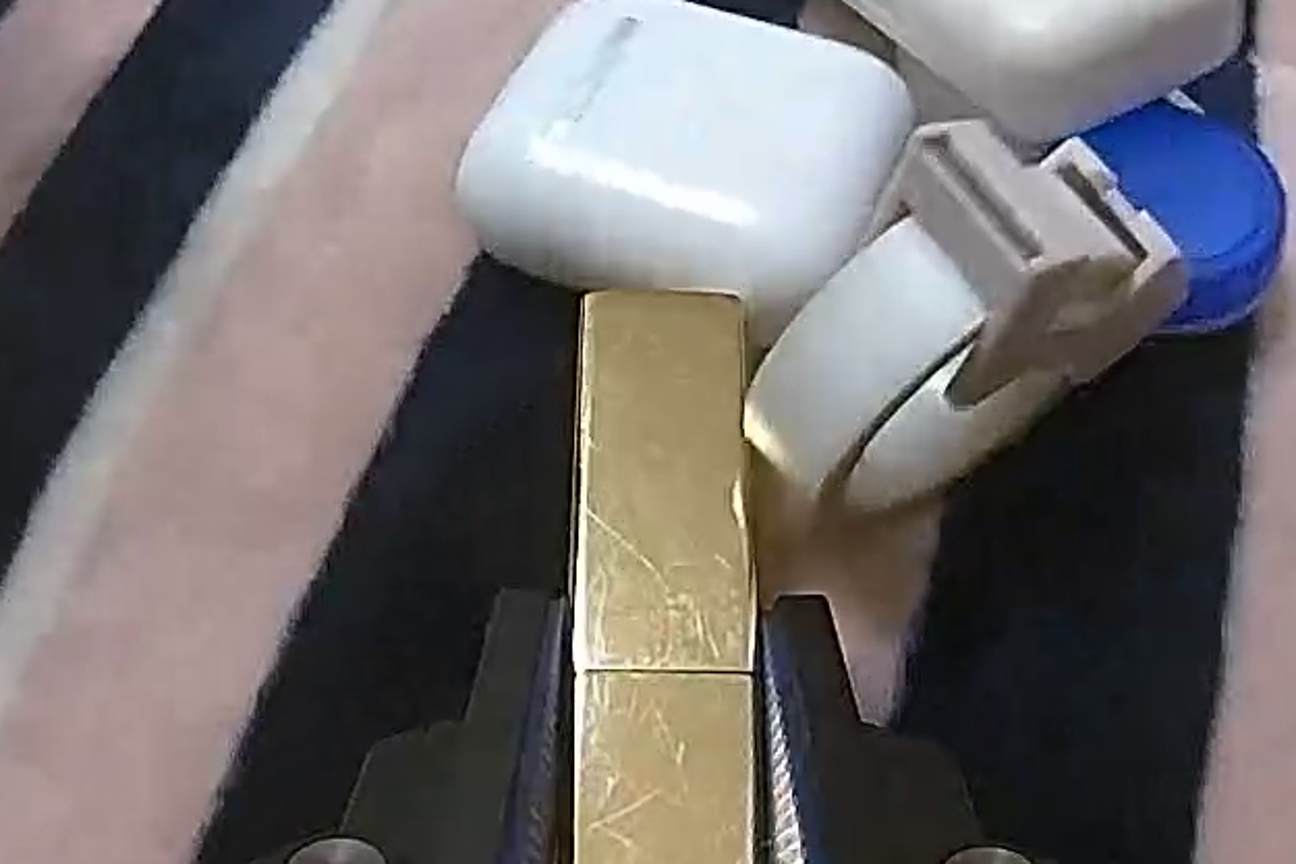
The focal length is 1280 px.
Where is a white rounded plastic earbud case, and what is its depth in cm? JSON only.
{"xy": [674, 141], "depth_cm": 14.8}
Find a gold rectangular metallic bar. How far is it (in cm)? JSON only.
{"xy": [664, 659], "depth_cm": 11.1}
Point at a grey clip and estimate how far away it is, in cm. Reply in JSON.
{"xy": [1025, 243], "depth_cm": 11.5}
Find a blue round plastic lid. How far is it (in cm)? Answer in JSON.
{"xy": [1214, 224], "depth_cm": 13.2}
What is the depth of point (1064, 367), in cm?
12.7
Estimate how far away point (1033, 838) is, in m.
0.113
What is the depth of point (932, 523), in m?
0.133
